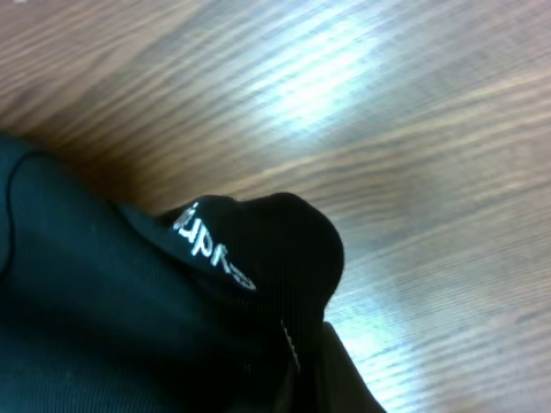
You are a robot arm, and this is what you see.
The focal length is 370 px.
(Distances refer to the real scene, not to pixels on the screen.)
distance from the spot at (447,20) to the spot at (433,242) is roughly 149 millimetres
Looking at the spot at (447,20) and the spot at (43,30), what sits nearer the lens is the spot at (447,20).
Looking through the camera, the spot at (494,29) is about 223 millimetres away.
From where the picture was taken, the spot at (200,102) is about 269 millimetres away.
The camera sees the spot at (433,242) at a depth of 261 millimetres.
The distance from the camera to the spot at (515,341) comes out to 266 millimetres.
